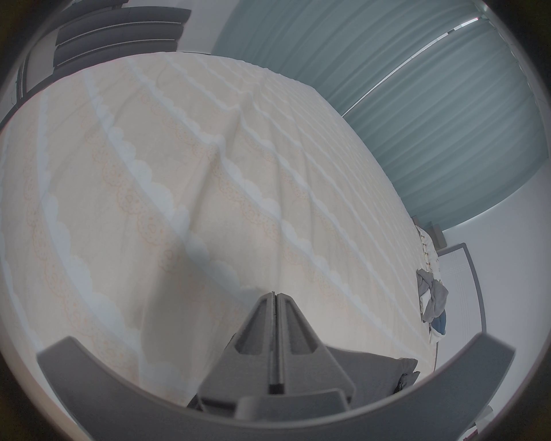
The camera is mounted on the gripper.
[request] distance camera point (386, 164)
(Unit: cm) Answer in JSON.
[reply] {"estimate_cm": 111.5}
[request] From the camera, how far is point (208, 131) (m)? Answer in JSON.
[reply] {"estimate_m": 0.141}
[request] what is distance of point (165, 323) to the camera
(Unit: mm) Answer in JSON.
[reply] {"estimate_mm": 65}
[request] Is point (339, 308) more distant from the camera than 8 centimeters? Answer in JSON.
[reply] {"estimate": true}
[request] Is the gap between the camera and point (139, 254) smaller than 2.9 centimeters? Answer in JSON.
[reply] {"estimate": false}
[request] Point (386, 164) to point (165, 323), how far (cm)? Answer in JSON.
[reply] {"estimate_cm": 162.8}
